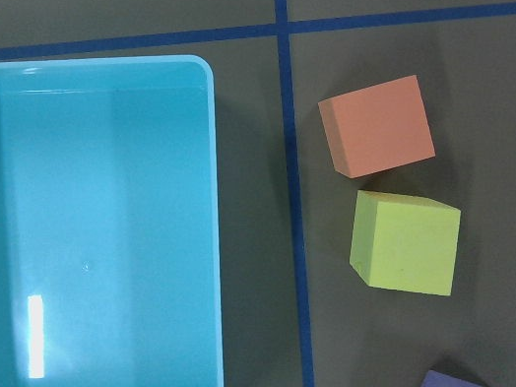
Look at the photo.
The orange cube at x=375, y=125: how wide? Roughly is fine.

~0.08 m

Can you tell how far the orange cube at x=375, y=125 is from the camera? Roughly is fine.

~0.33 m

